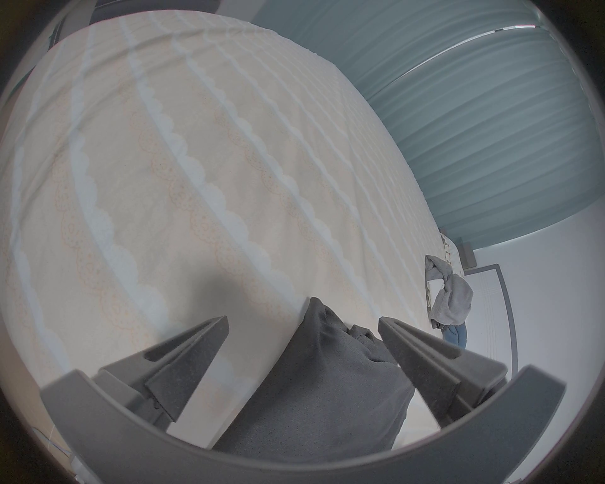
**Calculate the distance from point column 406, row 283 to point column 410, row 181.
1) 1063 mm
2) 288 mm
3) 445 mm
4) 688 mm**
4

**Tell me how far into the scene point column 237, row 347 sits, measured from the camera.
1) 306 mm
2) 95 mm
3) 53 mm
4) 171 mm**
2

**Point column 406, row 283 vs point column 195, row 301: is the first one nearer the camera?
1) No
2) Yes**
1

